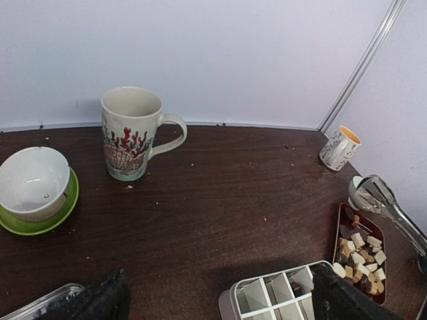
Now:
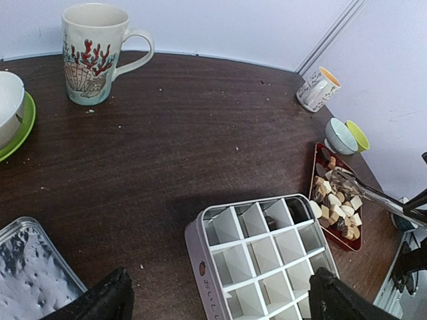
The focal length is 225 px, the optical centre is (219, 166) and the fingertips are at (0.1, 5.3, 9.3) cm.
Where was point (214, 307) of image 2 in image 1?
out of view
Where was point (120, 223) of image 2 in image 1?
[160, 292]
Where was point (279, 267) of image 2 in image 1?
out of view
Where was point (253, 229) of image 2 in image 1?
[281, 295]
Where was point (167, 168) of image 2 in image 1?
[202, 242]
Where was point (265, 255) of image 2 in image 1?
[291, 318]
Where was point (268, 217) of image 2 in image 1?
[294, 283]
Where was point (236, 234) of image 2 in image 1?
[265, 302]
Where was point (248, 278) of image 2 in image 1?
out of view
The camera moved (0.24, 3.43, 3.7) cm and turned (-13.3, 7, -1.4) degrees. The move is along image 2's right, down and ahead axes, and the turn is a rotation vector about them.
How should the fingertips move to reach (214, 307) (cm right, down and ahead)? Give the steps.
Same point in image 1: out of view, so can't triangulate
Estimated depth ≈ 20.5 cm
Right of the camera ≈ -0.5 cm
Down from the camera ≈ 14.9 cm
Offset = (right, down, depth) - fingertips = (-0.5, 14.9, 20.5) - (0.1, 5.3, 9.3) = (-0.6, 9.6, 11.2) cm
Between the fingers? no
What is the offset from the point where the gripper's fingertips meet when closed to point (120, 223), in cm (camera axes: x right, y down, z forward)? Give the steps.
Same point in image 1: (160, 292)
Lens distortion: too large to triangulate
Estimated depth ≈ 23.9 cm
Right of the camera ≈ -11.5 cm
Down from the camera ≈ 6.6 cm
Offset = (right, down, depth) - fingertips = (-11.5, 6.6, 23.9) - (0.1, 5.3, 9.3) = (-11.6, 1.3, 14.6) cm
Between the fingers? no
